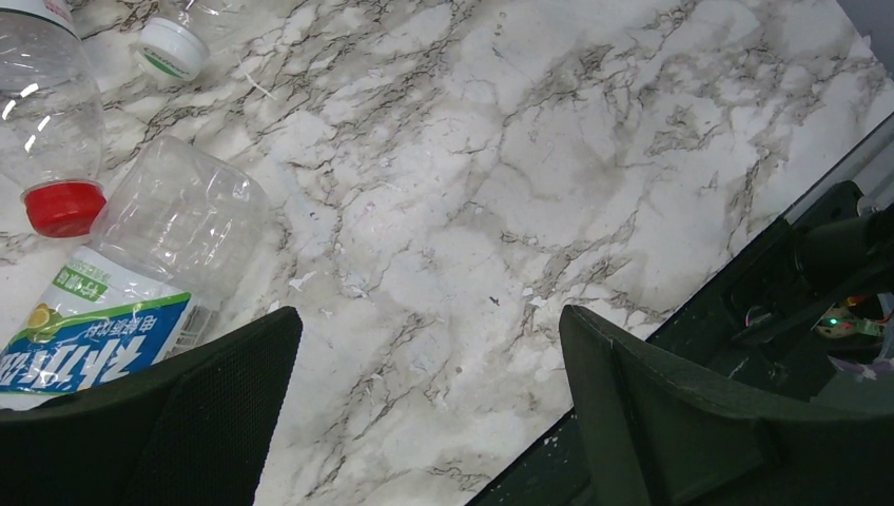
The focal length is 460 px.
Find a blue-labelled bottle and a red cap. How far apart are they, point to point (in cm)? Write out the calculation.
Blue-labelled bottle: pixel (127, 305), depth ≈ 20.3 cm
Red cap: pixel (62, 207), depth ≈ 22.1 cm
Gap across the image ≈ 6.4 cm
Depth gap = 22.1 − 20.3 = 1.8 cm
Straight-line distance = √(gap across the image² + depth gap²) = √(6.4² + 1.8²) = 6.6 cm
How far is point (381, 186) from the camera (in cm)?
31.3
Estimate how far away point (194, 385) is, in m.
0.09
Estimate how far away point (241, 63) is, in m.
0.30
